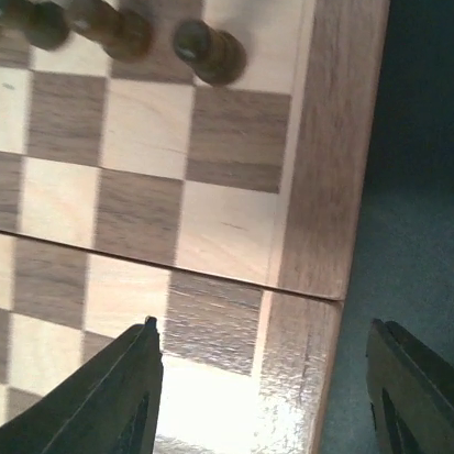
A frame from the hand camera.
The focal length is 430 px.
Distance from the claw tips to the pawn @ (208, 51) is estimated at 72 millimetres.
